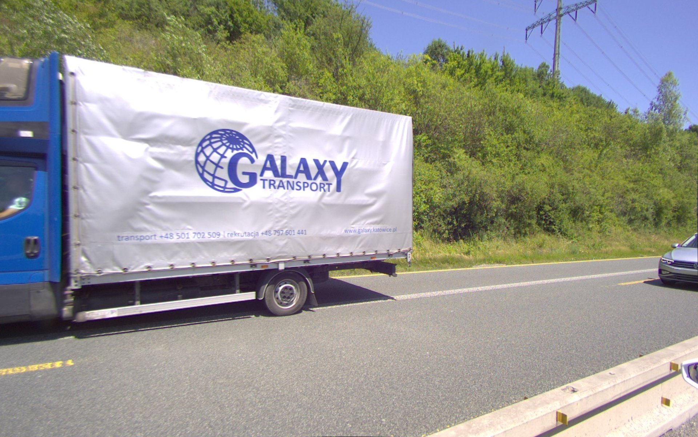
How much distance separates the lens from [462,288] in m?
7.94

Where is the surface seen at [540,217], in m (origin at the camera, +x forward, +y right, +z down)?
(20.67, 10.91, -0.21)

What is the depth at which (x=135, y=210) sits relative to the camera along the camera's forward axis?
4.62 meters

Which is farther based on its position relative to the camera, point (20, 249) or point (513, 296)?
point (513, 296)

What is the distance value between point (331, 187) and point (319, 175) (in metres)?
0.29

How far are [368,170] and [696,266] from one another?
971 centimetres

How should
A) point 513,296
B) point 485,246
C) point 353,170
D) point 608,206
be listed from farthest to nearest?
point 608,206
point 485,246
point 513,296
point 353,170

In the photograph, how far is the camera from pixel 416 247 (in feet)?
21.7

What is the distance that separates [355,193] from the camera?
5.95 metres

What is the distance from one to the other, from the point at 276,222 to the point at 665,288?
30.4 feet

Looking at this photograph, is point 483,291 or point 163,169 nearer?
point 163,169

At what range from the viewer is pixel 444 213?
6.92 meters

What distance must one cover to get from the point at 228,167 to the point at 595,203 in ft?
88.8

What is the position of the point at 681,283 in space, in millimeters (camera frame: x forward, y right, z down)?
(9348, 8607, 1553)

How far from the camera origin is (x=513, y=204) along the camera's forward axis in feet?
65.3

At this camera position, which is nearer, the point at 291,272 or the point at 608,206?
the point at 291,272

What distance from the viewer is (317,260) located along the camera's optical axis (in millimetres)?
5615

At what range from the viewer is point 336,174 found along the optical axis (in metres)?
5.73

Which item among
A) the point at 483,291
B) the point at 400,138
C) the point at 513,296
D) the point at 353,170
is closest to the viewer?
the point at 353,170

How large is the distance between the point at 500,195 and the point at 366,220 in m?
14.4

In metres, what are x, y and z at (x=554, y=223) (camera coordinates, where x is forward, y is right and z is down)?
(20.65, 11.73, 0.11)

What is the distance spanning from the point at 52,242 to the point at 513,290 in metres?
7.94

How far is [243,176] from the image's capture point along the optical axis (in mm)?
4953
